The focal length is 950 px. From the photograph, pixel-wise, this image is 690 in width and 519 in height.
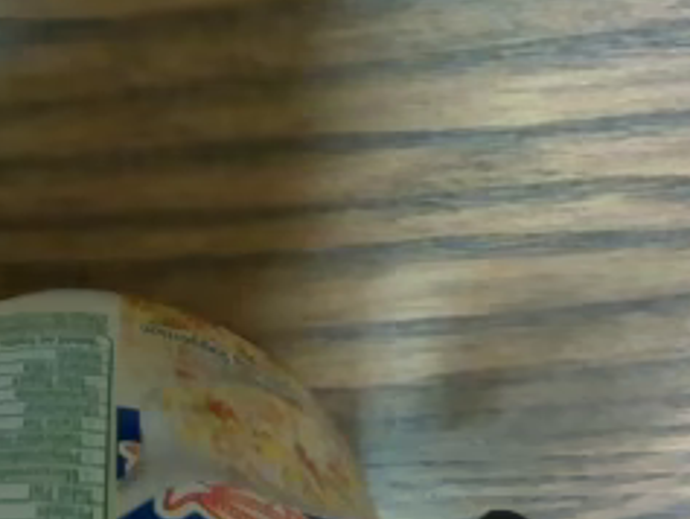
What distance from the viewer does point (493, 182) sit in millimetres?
103

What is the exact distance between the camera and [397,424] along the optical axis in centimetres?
11.4

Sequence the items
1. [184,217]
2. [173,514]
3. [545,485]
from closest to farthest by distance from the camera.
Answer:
[173,514] < [184,217] < [545,485]

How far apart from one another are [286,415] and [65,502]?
0.091ft

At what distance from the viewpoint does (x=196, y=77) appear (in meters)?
0.091

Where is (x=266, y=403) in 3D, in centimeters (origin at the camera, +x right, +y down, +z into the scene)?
(-0.7, 1.3, 8.8)

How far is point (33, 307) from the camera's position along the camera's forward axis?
9.2cm

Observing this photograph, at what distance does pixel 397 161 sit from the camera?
0.328 ft

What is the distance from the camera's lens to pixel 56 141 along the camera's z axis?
0.091 metres

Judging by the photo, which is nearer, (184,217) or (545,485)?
(184,217)

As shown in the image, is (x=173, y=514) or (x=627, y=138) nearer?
(x=173, y=514)

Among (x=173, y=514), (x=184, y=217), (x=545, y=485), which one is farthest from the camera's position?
(x=545, y=485)

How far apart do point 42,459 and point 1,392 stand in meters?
0.011

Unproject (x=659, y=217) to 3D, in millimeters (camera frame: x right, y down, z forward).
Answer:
(32, -5, 109)

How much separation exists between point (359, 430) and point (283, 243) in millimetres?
25

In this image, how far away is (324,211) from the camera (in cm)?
10.1

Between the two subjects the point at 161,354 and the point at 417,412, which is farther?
the point at 417,412

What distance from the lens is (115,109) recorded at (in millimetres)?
91

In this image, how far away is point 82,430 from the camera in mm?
73

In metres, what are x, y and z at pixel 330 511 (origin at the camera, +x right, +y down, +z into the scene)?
(-0.002, 0.020, 0.079)

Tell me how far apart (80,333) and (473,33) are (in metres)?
0.048

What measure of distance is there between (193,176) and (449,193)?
0.027m

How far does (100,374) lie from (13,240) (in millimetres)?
22
